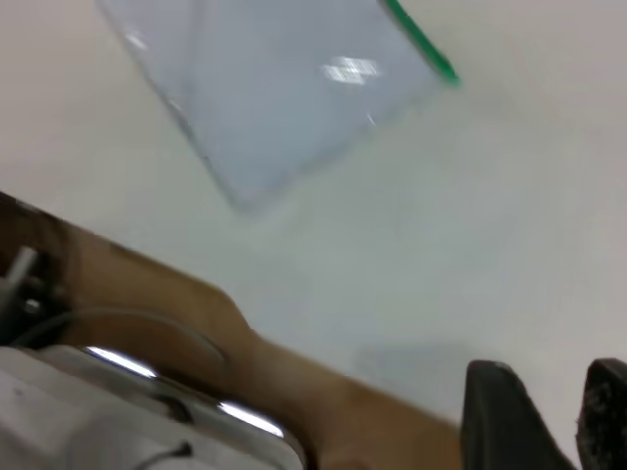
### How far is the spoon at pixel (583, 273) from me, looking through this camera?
This photo doesn't show any spoon.

### Point to the bag.
(274, 88)

